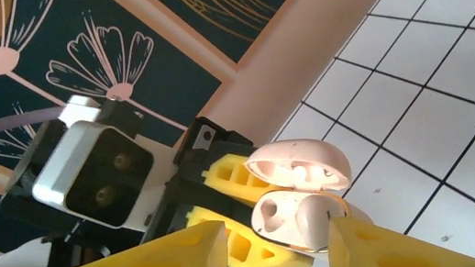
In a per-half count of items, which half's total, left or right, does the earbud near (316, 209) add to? Right
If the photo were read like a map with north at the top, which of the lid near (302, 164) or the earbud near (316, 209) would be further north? The lid
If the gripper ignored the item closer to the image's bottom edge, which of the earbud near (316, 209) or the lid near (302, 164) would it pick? The lid
